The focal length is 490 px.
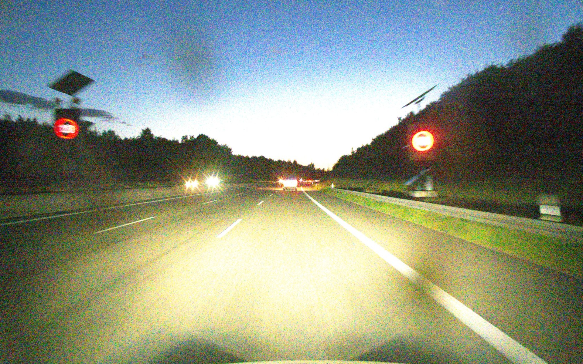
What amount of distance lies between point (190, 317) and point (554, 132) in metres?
24.4

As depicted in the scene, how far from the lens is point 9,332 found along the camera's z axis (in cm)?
487

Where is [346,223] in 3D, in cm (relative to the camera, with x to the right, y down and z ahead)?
(184, 156, 1799)

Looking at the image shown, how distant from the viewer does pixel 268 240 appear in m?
12.5

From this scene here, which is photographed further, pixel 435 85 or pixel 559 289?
pixel 435 85

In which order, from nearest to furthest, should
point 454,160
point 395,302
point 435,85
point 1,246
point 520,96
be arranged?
point 395,302 < point 1,246 < point 435,85 < point 454,160 < point 520,96

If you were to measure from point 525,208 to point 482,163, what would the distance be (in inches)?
443

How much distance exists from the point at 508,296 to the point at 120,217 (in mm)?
16087

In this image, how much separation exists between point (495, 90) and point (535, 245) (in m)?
46.0

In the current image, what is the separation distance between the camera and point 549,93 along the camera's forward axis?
3379 centimetres

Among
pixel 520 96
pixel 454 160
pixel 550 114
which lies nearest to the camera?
pixel 550 114

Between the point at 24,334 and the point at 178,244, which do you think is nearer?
the point at 24,334

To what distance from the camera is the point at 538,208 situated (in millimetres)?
17171

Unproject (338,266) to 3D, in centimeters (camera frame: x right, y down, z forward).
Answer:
(76, 151, 885)

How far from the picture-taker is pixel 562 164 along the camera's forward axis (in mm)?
18775

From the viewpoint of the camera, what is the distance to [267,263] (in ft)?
29.9

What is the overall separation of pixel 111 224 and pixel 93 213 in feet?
17.7

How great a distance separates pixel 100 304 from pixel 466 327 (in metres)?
4.24

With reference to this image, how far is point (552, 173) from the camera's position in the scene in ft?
59.0

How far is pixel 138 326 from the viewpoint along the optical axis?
201 inches

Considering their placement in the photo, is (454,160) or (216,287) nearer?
(216,287)

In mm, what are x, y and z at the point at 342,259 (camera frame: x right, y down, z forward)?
(897, 1507, 9612)

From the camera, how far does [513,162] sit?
2389 centimetres
